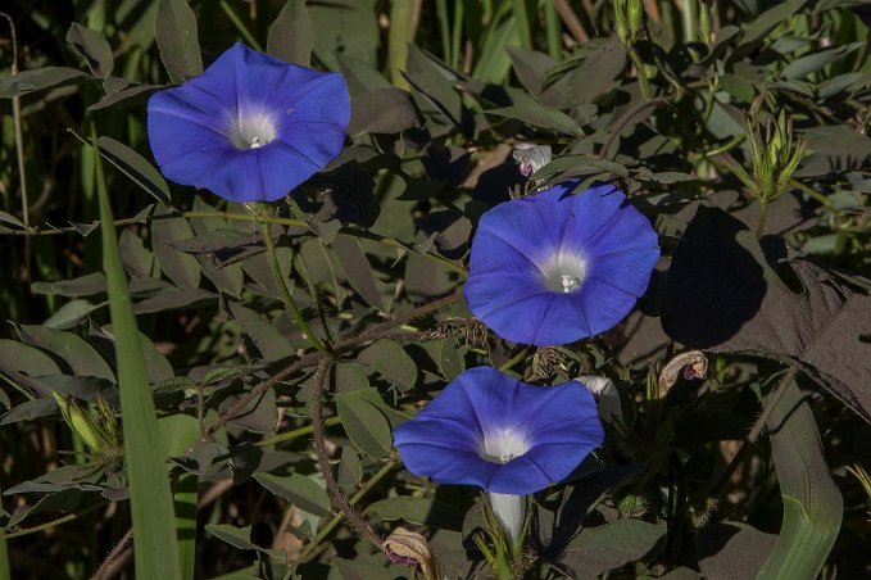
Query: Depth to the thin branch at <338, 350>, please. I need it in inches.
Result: 17 inches.
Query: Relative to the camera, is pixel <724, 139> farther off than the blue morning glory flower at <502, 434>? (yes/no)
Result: Yes.
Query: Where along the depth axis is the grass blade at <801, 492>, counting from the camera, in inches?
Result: 15 inches.
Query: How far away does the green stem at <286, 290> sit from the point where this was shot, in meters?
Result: 0.40 meters.
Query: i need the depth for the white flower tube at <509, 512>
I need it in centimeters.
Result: 37 centimeters.
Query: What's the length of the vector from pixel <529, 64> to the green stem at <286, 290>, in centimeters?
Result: 13 centimeters.
